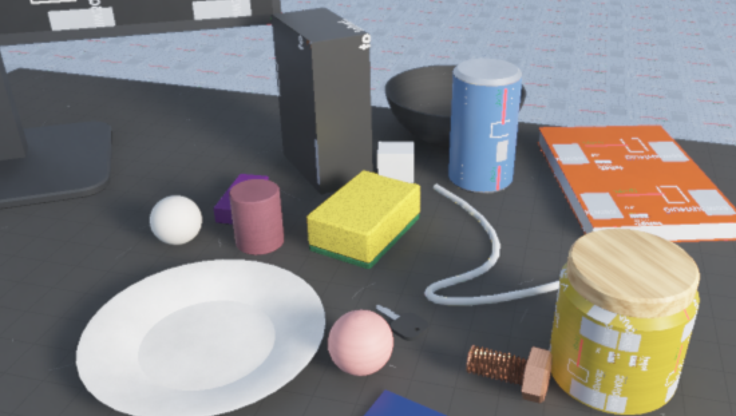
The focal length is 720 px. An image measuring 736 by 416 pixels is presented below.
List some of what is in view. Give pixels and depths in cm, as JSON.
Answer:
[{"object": "jar", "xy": [622, 320], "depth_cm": 42.2}, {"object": "bolt", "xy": [514, 369], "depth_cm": 47.3}, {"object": "block", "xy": [396, 161], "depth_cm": 72.6}]

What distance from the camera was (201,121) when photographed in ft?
2.88

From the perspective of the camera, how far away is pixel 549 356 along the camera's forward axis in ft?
1.54

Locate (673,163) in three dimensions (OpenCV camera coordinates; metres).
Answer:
(0.318, -0.046, 0.722)

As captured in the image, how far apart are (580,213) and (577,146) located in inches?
4.83

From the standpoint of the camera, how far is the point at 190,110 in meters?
0.91

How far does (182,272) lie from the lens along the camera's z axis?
587 mm

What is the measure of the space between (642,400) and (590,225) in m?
0.22

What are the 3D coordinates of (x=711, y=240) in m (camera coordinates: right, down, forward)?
(0.314, 0.029, 0.633)

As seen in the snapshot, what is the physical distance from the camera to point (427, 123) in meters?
0.76

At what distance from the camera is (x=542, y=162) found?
0.77 metres

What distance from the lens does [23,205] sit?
0.71 meters

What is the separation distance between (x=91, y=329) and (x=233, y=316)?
0.10 m

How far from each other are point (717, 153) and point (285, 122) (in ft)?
1.59

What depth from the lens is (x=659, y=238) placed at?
18.36 inches
